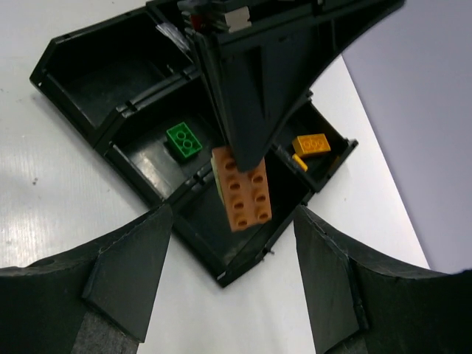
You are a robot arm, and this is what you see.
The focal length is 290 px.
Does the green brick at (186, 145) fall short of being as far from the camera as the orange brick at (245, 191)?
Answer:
no
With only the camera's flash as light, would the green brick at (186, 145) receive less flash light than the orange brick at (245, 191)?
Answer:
yes
